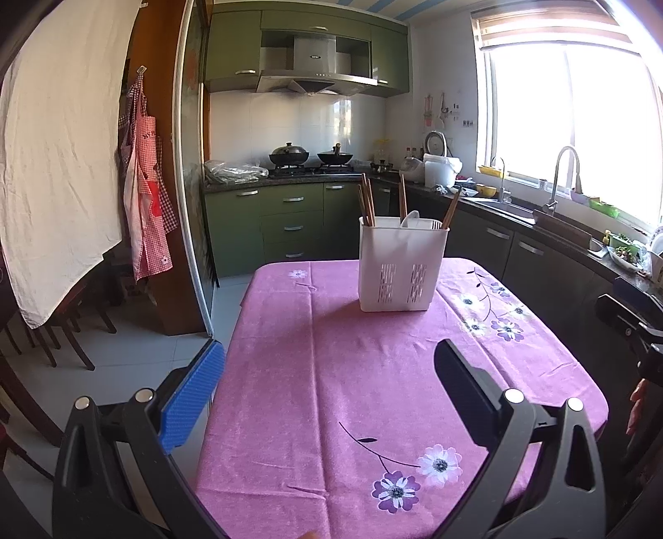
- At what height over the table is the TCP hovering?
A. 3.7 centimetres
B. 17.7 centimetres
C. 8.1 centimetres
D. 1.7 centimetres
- B
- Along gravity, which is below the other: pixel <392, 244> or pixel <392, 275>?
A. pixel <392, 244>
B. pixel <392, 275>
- B
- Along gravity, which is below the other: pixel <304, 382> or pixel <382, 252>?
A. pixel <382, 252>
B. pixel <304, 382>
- B
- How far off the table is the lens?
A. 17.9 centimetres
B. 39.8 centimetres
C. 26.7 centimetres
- C
